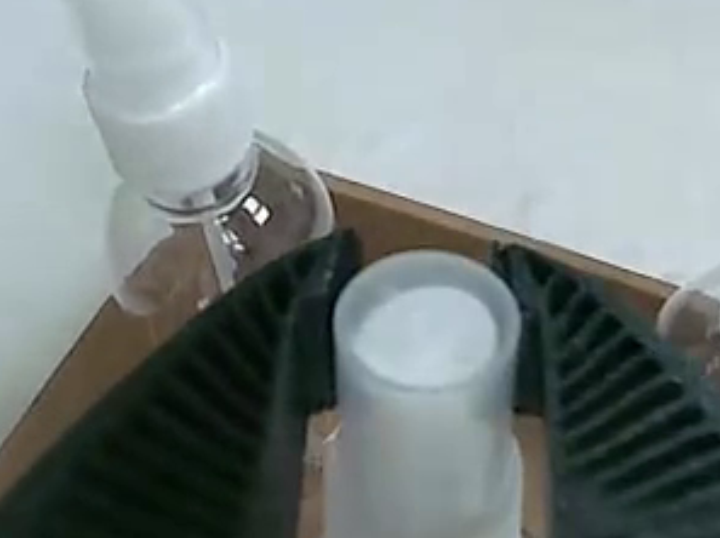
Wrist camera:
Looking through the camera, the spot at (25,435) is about 9 inches away.
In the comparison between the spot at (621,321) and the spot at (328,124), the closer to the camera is the spot at (621,321).
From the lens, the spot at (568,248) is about 12 inches away.
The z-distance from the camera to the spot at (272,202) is 8 inches.
